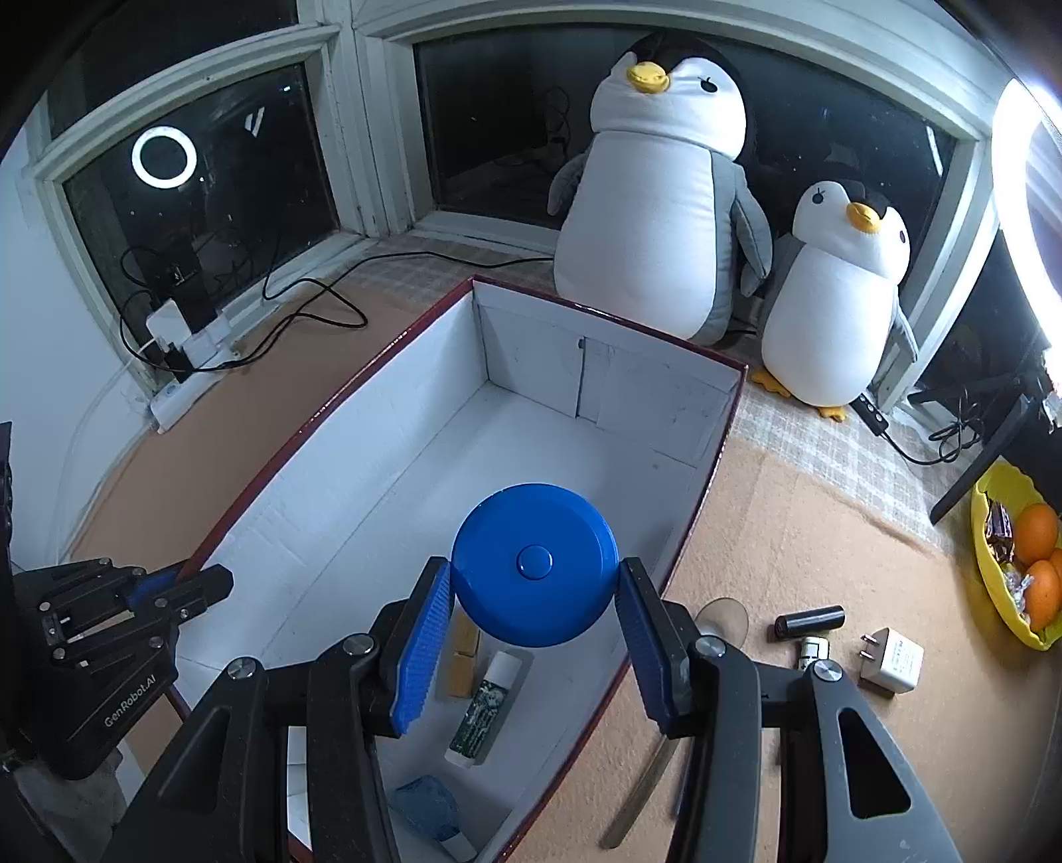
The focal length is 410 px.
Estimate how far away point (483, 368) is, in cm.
32.9
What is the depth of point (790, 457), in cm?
29.7
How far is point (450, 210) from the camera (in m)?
0.538
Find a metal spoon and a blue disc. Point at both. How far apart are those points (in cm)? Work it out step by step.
Metal spoon: pixel (724, 619), depth ≈ 21.4 cm
Blue disc: pixel (536, 558), depth ≈ 11.5 cm
Gap across the image ≈ 13.3 cm
Depth gap = 21.4 − 11.5 = 9.9 cm
Straight-line distance = √(gap across the image² + depth gap²) = √(13.3² + 9.9²) = 16.6 cm
